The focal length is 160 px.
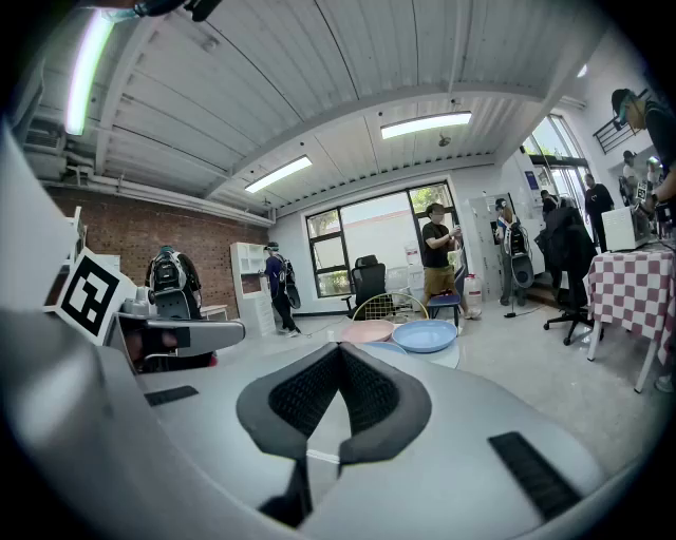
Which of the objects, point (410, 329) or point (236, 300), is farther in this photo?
point (236, 300)

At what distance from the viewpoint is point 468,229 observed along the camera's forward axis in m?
2.471

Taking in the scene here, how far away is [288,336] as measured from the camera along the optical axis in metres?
2.543

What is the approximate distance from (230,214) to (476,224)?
4.604m

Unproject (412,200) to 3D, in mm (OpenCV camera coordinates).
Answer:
(1579, -1374, 3224)

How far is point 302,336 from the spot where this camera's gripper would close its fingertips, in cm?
270.5

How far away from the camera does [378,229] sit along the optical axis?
3.494m

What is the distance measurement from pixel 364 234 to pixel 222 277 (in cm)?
316.5

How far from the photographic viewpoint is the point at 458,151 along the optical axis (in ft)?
7.626

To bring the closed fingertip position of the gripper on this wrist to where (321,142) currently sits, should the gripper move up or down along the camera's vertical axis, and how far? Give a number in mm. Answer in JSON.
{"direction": "up", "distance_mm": 1837}

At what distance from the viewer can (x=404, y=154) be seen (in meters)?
2.498

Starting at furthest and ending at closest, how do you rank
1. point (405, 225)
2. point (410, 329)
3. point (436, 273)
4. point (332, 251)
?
1. point (332, 251)
2. point (405, 225)
3. point (436, 273)
4. point (410, 329)

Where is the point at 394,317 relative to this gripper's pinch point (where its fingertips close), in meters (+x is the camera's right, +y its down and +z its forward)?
(0.808, 0.765, 2.139)

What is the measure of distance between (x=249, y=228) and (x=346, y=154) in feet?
9.149

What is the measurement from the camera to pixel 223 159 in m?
1.814

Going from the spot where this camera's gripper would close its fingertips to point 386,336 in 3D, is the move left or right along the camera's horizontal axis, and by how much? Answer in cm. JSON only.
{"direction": "right", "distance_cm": 18.8}

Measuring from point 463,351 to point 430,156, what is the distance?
330.6 cm

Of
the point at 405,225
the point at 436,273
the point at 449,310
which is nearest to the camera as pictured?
the point at 436,273

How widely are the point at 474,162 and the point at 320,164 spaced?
3.141m

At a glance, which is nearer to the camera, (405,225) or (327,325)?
(327,325)

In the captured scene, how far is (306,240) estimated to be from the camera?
154.02 inches

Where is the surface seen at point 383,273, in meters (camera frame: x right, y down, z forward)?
(0.602, 0.147, 2.180)

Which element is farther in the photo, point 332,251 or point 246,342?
point 332,251

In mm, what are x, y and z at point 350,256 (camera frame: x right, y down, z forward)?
(221, -150, 3720)

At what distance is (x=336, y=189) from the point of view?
341.5 cm

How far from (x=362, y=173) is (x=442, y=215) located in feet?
6.408

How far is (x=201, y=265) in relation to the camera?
236.0 centimetres
